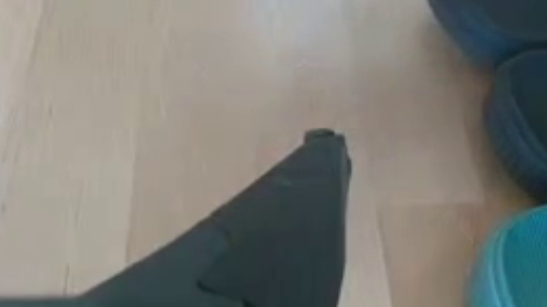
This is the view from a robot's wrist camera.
1. Range to the spot at pixel (487, 34)?
294 mm
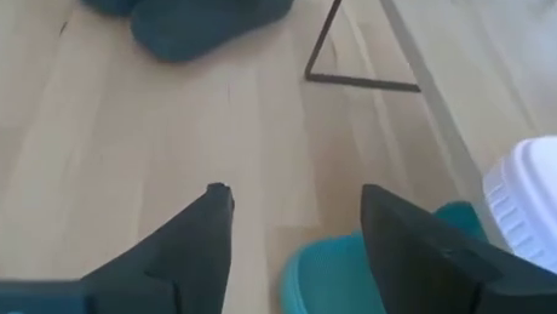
2. Range to the spot at pixel (92, 90)?
328 mm
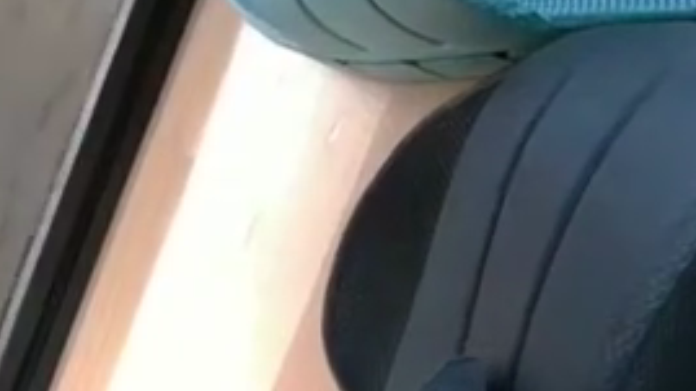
3. Range to the spot at pixel (487, 221)?
112 mm
